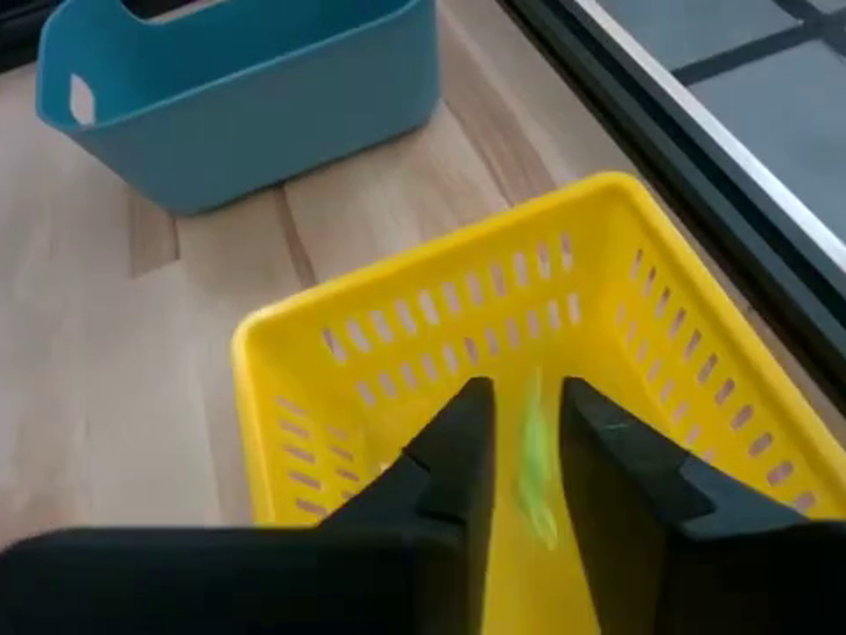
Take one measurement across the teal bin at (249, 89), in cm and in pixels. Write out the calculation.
Physical span ~ 14.6 cm
Edge pixels: (37, 107), (434, 107)
Apparent span = 434 - 37 = 397 px
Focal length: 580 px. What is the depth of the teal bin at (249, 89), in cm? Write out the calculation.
Depth = focal length * physical span / apparent span = 580 * 14.6 / 397 = 21.3 cm
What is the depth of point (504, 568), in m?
0.158
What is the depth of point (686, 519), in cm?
6.1
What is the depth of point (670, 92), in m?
0.230
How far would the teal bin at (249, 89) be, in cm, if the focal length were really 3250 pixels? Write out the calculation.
Depth = focal length * physical span / apparent span = 3250 * 14.6 / 397 = 119.5 cm
